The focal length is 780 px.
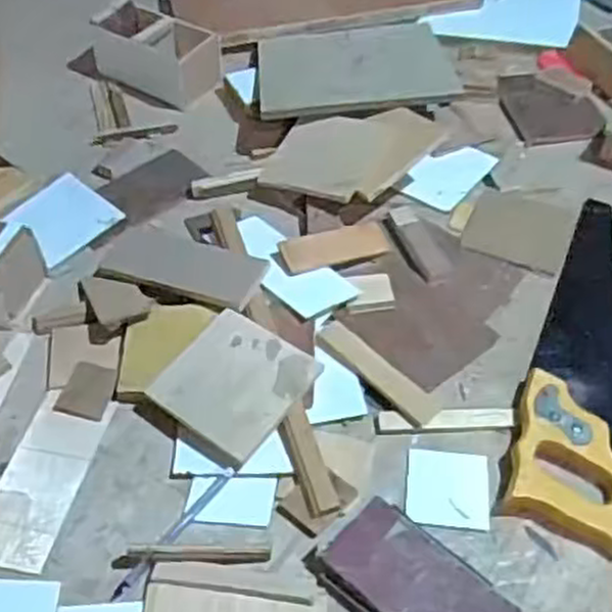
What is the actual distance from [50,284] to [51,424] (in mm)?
163

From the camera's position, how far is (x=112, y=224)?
84.6cm

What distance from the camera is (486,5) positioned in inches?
43.08

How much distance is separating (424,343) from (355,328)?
0.066 metres

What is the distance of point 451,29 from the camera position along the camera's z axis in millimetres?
1056

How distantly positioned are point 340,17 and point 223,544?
742mm

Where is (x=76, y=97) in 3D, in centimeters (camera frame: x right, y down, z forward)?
(-29.3, -26.4, 100.4)

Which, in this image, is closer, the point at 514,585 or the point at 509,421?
the point at 514,585

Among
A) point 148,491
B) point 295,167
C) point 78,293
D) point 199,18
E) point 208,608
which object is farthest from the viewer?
point 199,18

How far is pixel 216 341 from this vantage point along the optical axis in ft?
2.319

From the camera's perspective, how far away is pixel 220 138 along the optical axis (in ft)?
3.107

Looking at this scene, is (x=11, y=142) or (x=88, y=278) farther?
(x=11, y=142)

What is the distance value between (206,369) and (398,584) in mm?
247

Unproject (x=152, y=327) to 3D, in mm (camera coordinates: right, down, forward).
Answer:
(-144, 20, 730)

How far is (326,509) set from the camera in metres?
0.618

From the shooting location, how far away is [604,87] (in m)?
0.990

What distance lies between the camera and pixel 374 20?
3.474 ft

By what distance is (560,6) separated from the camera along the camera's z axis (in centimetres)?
109.5

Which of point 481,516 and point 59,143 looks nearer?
point 481,516

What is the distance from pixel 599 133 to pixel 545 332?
0.295 meters

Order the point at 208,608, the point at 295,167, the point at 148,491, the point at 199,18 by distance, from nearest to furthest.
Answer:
the point at 208,608 → the point at 148,491 → the point at 295,167 → the point at 199,18

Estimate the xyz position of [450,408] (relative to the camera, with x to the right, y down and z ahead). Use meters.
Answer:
(0.128, 0.091, 0.697)

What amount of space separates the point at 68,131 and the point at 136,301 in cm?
30.8
